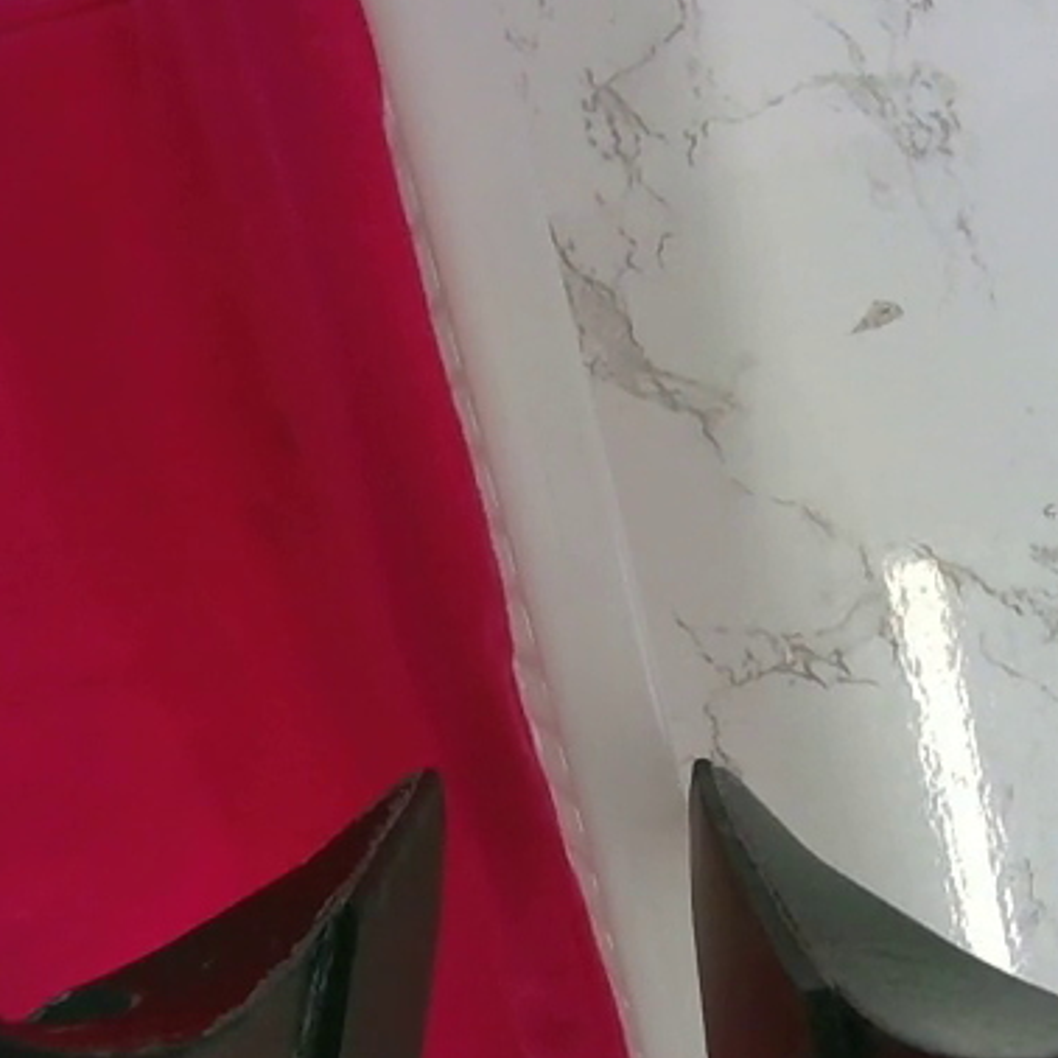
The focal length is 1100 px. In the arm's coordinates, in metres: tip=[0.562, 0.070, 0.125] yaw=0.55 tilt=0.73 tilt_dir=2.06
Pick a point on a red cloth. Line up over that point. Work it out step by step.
Red cloth: at (82, 577)
Going straight down, the gripper lands at: (544, 662)
Error right in the picture: about -0.095 m
Error up in the picture: about 0.023 m
Picture right, in the arm's axes = (cos(yaw), sin(yaw)) = (cos(0.55), sin(0.55)) = (0.853, 0.523)
Picture up, in the arm's axes = (-sin(yaw), cos(yaw)) = (-0.523, 0.853)
Move = error right * picture right + error up * picture up = -0.095 * (0.853, 0.523) + 0.023 * (-0.523, 0.853) = (-0.093, -0.030) m
Goal = tip + move = (0.562, 0.070) + (-0.093, -0.030) = (0.469, 0.040) m
Distance to move = sqrt((-0.093)^2 + (-0.030)^2) = 0.098 m
Lined up before the move (within 0.02 m)? 0.098 >= 0.02, so no
